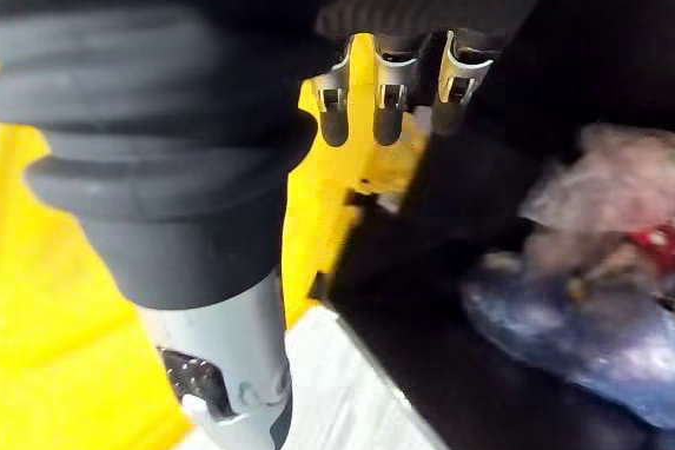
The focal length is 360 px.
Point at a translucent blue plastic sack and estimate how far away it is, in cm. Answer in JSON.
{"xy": [604, 336], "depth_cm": 38.4}
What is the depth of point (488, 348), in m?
0.434
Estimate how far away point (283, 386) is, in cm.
7.8
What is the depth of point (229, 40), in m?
0.046
